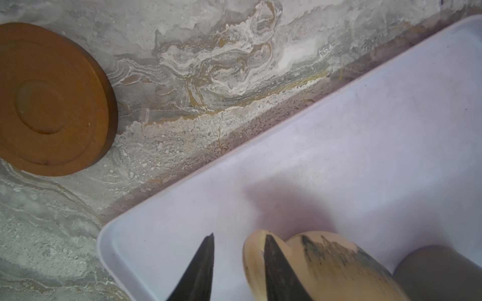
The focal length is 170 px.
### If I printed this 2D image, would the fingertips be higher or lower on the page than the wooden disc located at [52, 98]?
The fingertips are lower in the 2D image.

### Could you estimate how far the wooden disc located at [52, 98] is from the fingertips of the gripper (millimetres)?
It's 177 millimetres.

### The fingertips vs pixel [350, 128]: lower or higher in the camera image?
The fingertips are lower in the camera image.

